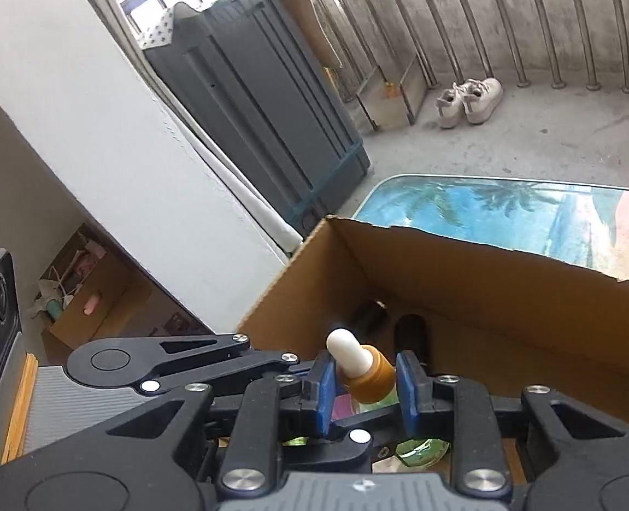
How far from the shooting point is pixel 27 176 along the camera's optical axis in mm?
1151

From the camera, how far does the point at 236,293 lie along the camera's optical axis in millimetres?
1118

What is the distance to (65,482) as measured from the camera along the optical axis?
5.0cm

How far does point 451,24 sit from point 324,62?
2.146 ft

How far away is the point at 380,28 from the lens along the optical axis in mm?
1677

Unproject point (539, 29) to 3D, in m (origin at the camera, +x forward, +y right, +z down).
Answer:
(1.191, 0.808, -0.864)

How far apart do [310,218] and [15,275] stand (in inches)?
43.69

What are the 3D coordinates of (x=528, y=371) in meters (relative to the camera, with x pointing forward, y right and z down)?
(0.289, 0.171, 0.094)

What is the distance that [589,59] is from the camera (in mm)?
1123

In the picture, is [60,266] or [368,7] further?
[368,7]

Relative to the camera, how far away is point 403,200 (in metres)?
0.52

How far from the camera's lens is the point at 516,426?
8.0cm

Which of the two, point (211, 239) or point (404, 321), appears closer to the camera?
point (404, 321)

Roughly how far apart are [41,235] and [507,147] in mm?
1649

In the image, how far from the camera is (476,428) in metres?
0.07

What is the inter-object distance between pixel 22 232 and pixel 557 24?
81.06 inches

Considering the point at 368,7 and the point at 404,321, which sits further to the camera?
the point at 368,7
